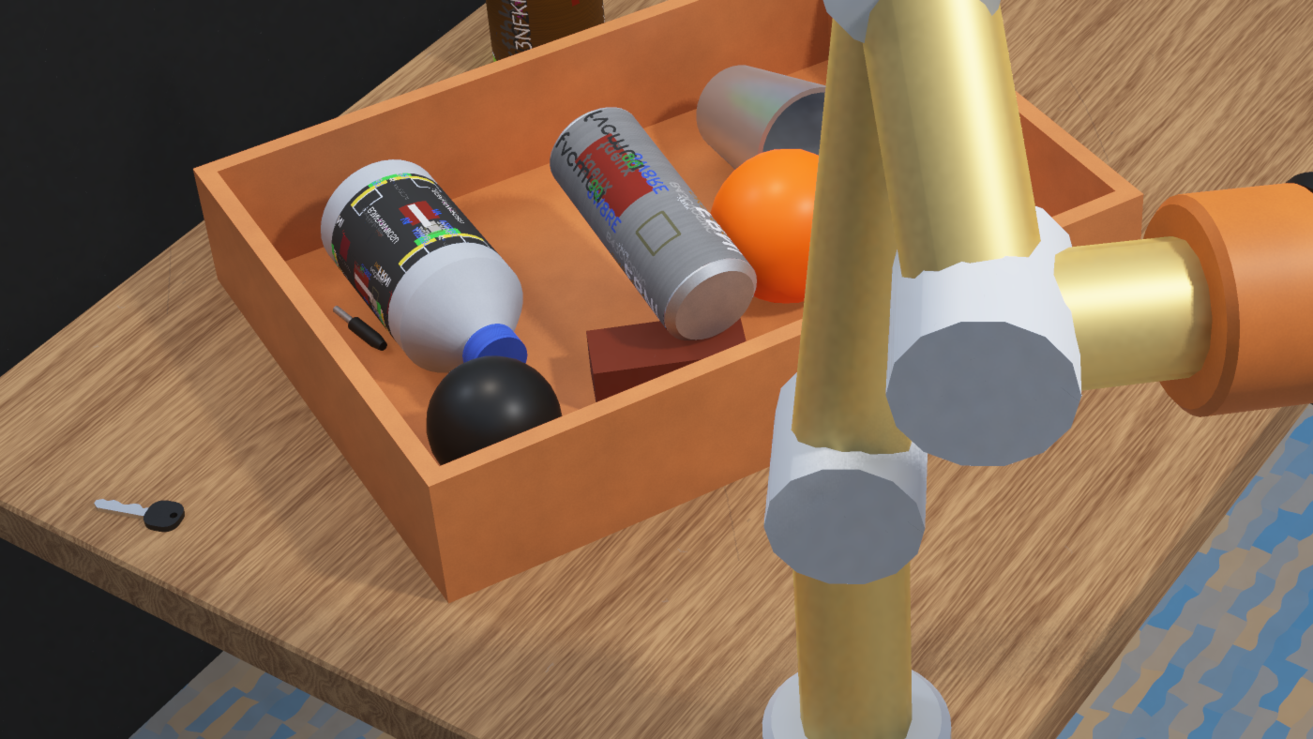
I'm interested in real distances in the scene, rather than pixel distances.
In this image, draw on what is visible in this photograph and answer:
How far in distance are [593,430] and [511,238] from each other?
10.06 inches

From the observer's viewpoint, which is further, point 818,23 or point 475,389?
point 818,23

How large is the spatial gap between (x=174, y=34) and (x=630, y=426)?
843 millimetres

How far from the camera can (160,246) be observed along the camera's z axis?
203.8 cm

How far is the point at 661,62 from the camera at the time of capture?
60.05 inches

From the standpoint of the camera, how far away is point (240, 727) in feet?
7.251

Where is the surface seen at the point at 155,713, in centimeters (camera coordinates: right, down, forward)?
(-42.0, 28.8, 222.8)

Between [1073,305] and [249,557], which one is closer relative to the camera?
[1073,305]

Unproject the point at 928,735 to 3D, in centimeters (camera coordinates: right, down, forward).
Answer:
(11.5, 15.5, 112.8)

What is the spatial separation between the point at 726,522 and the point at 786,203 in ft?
0.577

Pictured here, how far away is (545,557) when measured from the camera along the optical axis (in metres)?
1.275

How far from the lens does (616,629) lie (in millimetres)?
1238

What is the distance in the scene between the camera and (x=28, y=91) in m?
1.866

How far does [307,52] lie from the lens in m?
2.108

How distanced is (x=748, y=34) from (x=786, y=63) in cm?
3.8

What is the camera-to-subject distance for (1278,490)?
2340mm

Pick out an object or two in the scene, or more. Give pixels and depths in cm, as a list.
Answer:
- ball (487, 406): 127.0 cm
- plug (362, 329): 140.7 cm
